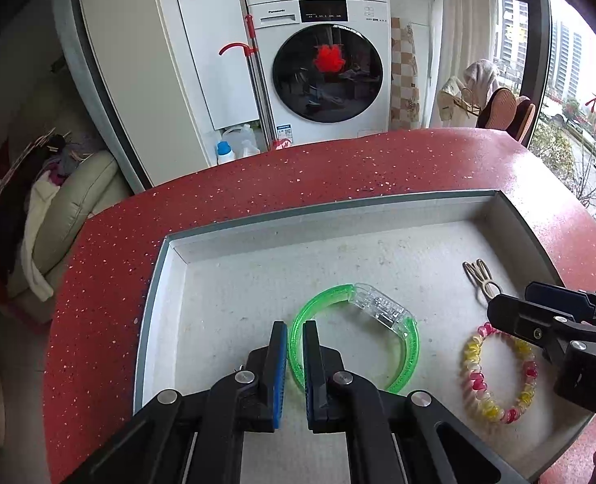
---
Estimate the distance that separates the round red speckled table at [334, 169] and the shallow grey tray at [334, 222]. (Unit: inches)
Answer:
4.1
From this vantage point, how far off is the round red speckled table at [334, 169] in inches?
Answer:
10.4
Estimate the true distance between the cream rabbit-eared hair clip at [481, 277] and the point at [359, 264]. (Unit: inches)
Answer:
3.8
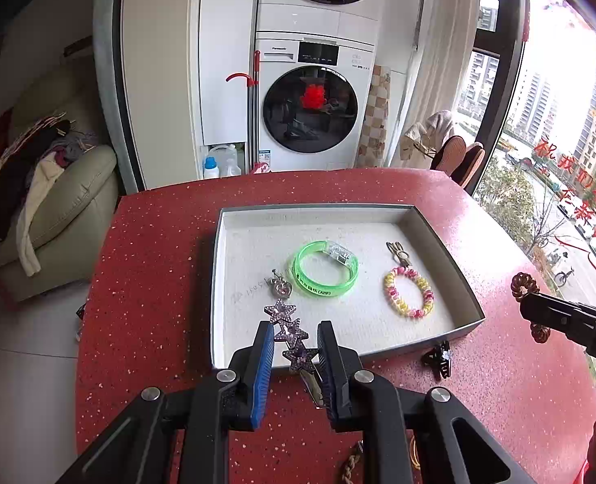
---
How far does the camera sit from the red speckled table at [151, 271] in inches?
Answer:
10.9
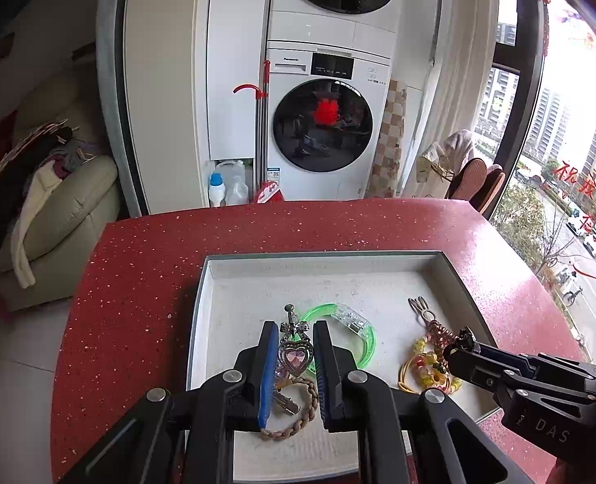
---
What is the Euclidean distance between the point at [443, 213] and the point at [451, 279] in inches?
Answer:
8.9
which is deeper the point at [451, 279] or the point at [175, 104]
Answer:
point at [175, 104]
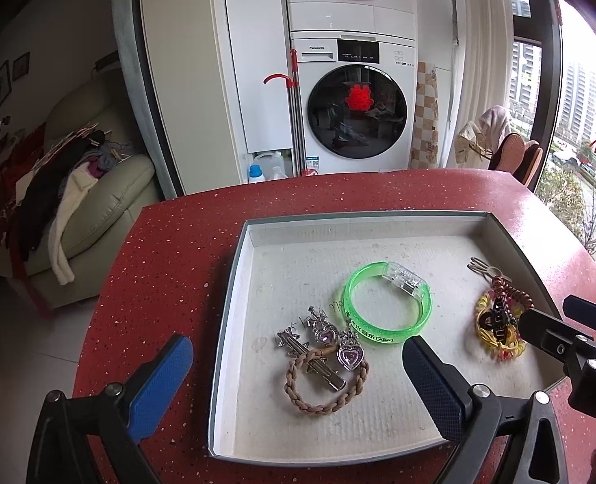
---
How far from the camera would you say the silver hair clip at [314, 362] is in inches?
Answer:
6.2
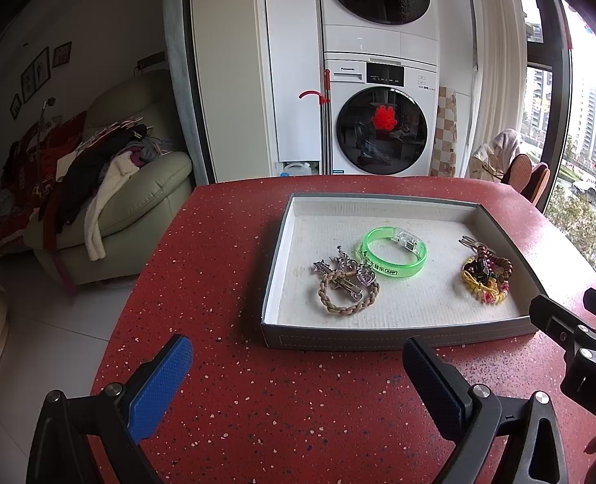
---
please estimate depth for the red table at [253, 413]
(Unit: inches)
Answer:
5.8
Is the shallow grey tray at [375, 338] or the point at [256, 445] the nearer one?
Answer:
point at [256, 445]
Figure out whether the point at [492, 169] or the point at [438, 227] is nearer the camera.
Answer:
point at [438, 227]
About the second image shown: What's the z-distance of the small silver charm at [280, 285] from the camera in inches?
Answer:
10.4
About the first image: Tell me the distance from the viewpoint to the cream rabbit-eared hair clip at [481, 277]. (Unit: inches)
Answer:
5.9
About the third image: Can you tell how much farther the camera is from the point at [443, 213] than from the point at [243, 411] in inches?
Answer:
14.9
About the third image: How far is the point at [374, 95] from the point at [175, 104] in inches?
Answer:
34.9
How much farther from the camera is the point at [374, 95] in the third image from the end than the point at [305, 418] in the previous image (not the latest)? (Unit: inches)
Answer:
35.5
